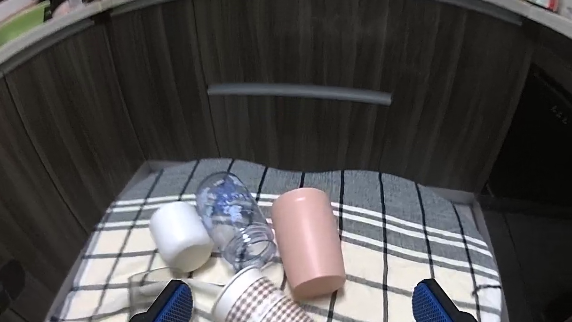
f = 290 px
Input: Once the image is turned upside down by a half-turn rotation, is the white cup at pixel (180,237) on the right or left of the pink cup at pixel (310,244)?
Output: Right
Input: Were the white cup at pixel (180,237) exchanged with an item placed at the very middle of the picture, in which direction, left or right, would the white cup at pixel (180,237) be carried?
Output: Right
